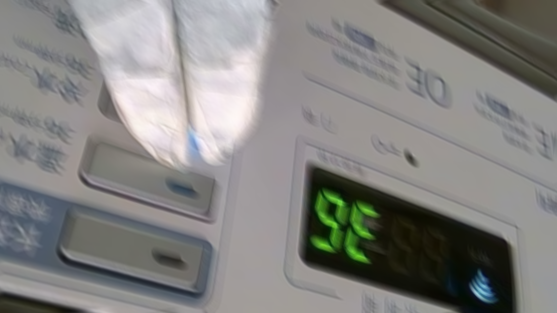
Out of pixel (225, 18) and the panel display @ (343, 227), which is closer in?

pixel (225, 18)

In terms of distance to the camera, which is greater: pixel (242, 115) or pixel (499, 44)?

pixel (499, 44)

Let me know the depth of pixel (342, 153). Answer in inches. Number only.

6.3

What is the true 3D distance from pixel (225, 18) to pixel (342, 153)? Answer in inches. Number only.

3.0

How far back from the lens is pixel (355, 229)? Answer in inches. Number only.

6.0

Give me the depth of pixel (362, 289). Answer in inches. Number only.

5.8

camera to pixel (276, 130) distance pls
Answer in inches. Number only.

5.9

